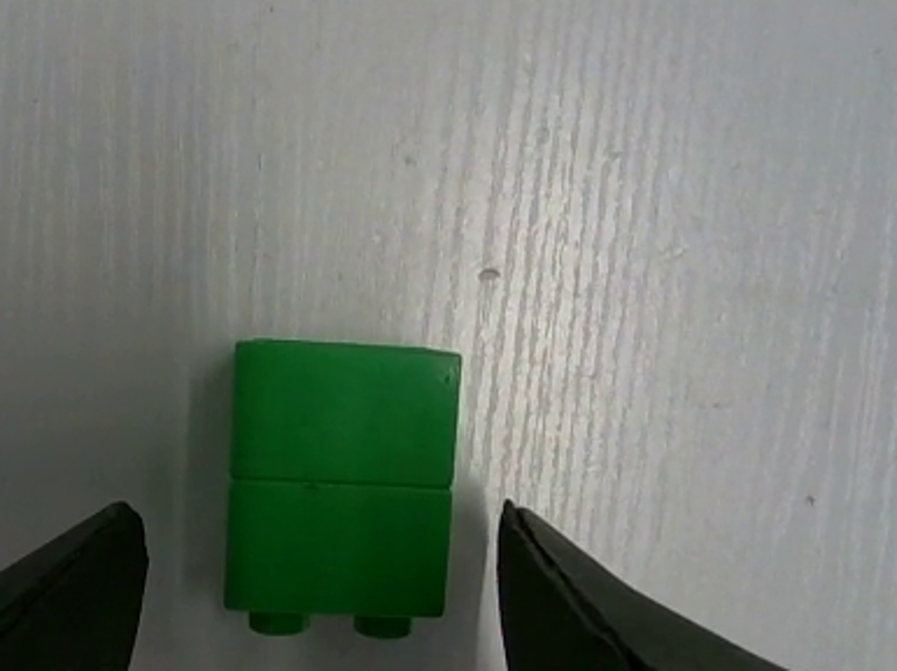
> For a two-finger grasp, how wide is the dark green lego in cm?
3.1
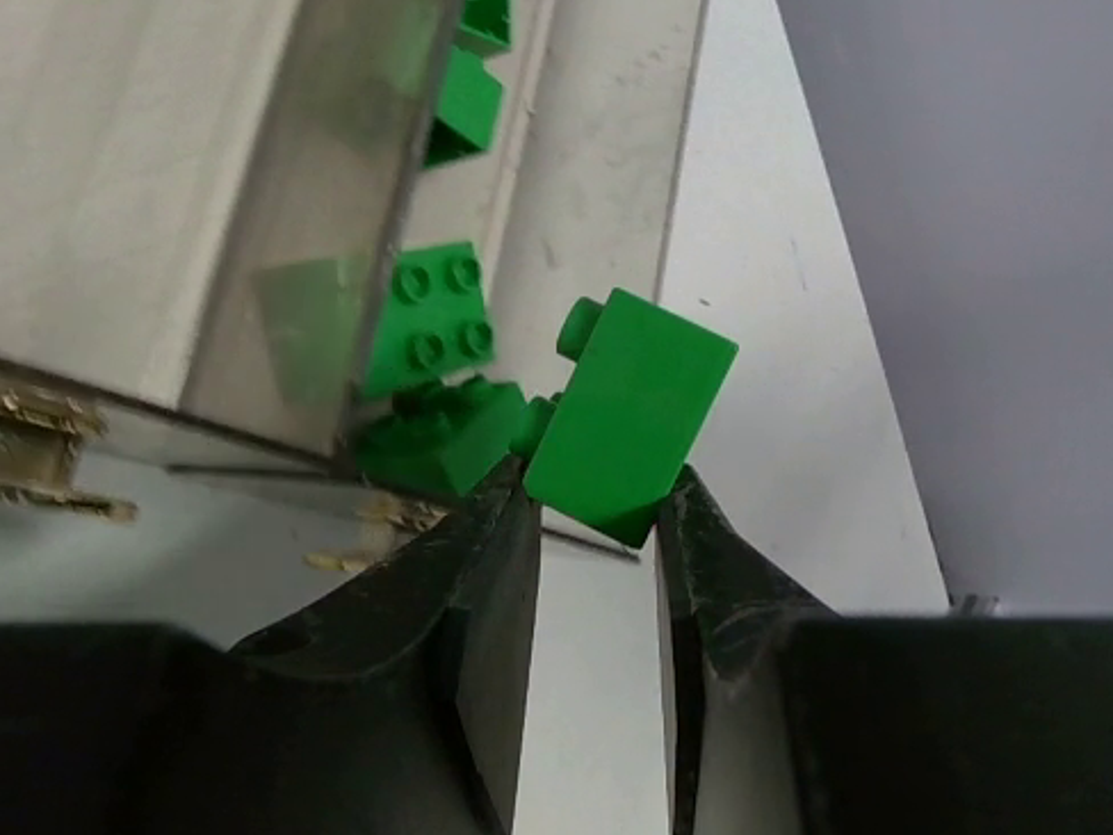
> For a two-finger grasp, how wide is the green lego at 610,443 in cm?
1.9
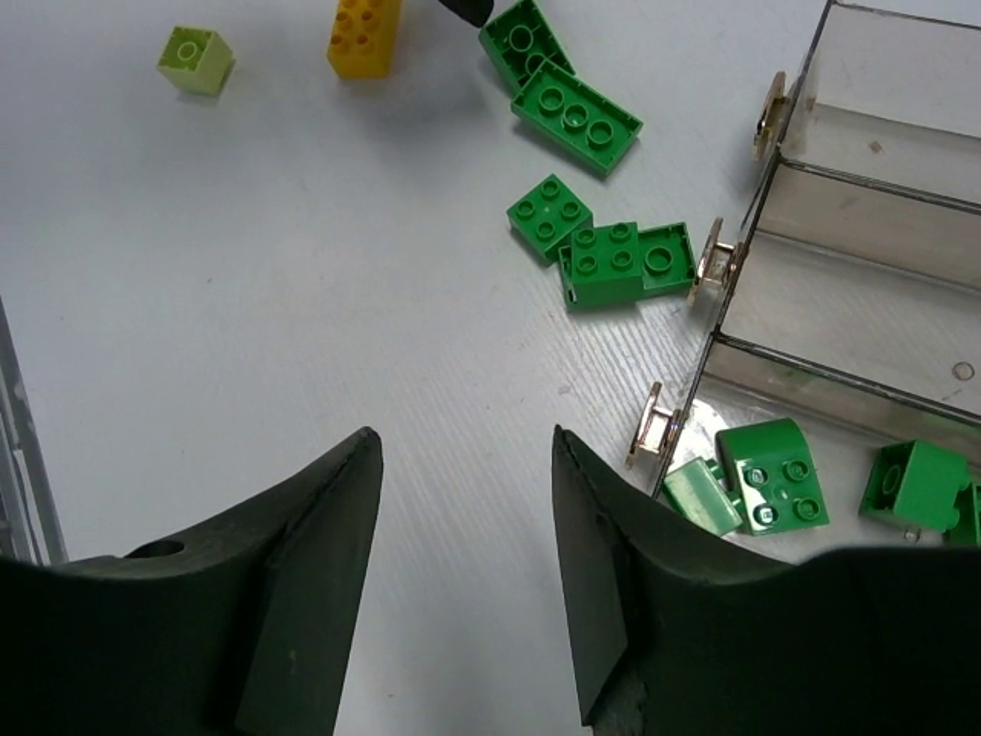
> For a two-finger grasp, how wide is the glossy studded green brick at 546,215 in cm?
3.5
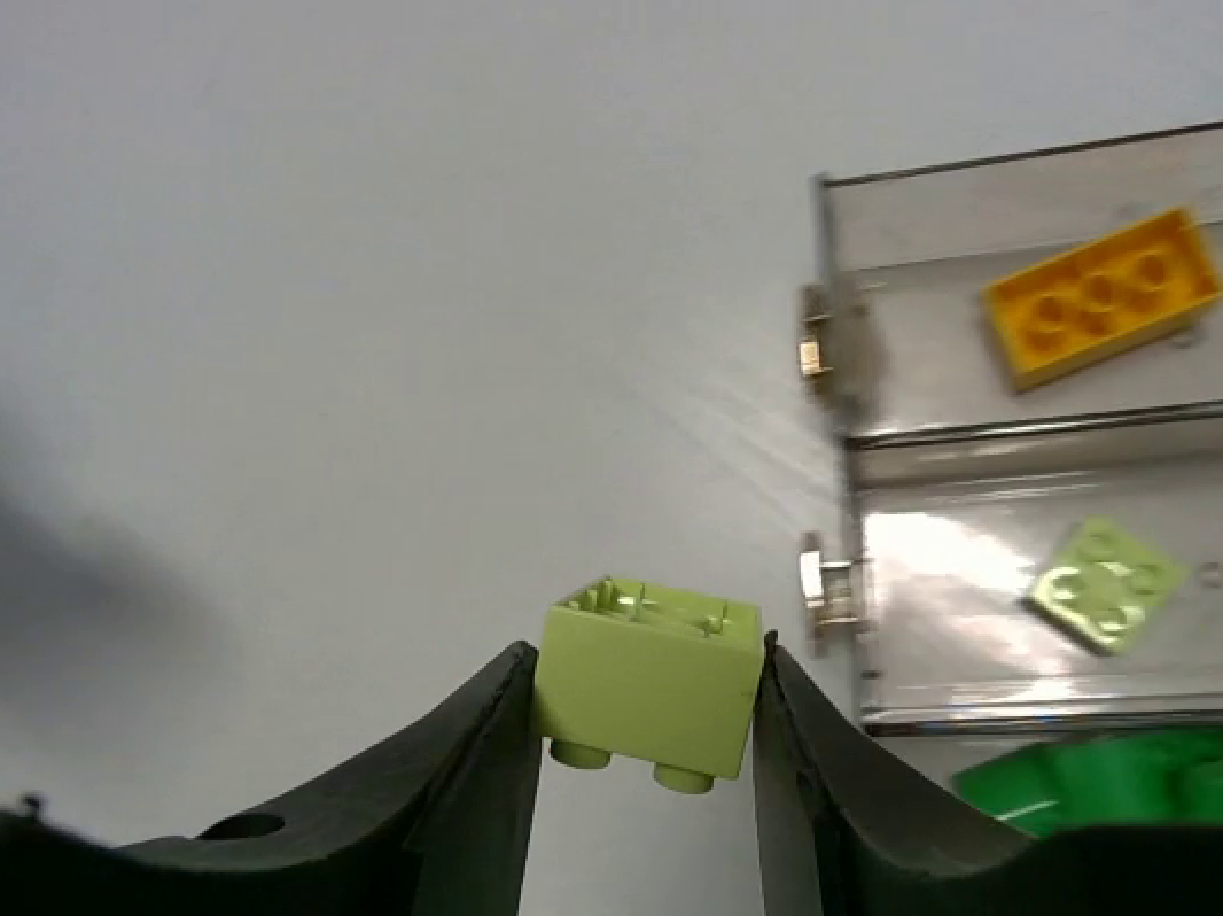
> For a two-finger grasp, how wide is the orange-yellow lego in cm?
3.5
